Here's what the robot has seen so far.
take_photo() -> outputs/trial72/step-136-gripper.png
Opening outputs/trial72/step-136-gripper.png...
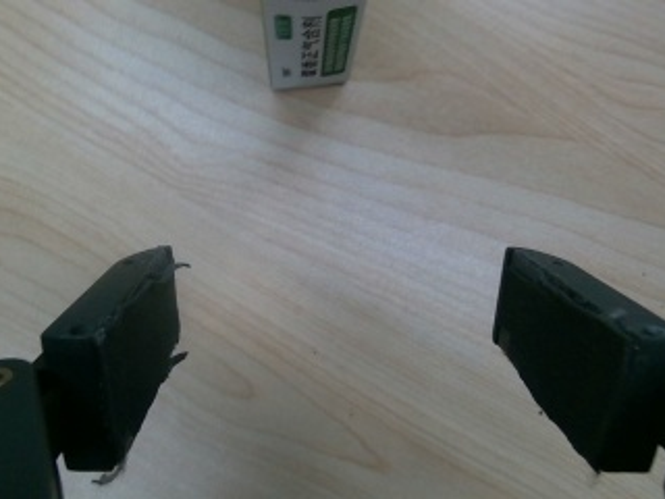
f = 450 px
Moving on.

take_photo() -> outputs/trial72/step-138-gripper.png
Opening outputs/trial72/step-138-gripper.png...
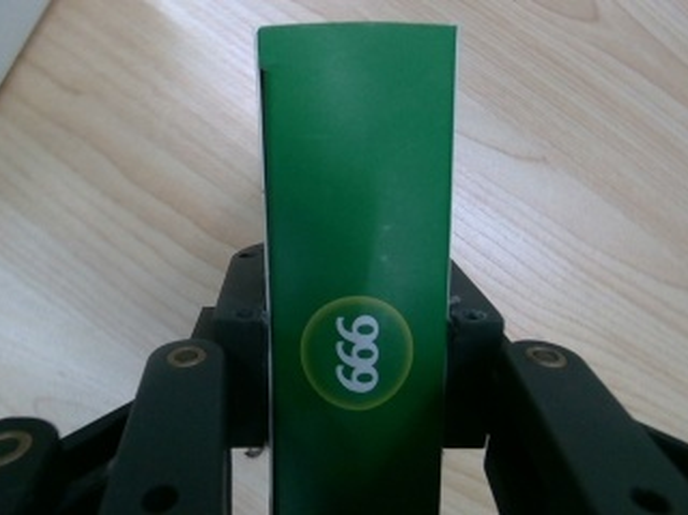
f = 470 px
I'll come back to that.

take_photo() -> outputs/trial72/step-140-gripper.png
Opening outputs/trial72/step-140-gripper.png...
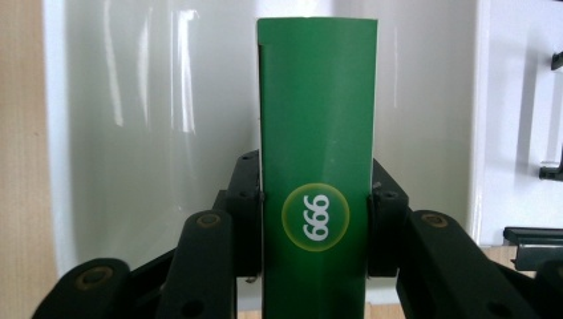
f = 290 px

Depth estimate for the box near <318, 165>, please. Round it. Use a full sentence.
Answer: From the lens, the box near <318, 165> is about 0.07m away.
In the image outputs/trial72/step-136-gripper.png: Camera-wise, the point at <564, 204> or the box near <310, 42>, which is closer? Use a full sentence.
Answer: In the depth comparison of the point at <564, 204> and the box near <310, 42>, the closer one is the box near <310, 42>.
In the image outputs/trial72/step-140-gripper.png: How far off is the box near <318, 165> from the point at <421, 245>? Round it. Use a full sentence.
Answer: The distance from the point at <421, 245> to the box near <318, 165> is 0.03m.
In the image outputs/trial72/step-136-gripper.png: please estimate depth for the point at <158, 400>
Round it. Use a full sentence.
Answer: The point at <158, 400> appears at a camera distance of 0.15m.
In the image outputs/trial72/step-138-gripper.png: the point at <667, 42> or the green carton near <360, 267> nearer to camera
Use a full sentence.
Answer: Of the point at <667, 42> and the green carton near <360, 267>, the one in front from the camera's view is the green carton near <360, 267>.
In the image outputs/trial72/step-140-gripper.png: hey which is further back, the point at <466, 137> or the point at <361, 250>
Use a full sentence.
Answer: Comparing the point at <466, 137> with the point at <361, 250>, the object at greater depth is the point at <466, 137>.
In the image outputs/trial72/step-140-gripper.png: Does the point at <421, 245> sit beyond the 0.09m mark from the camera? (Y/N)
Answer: N
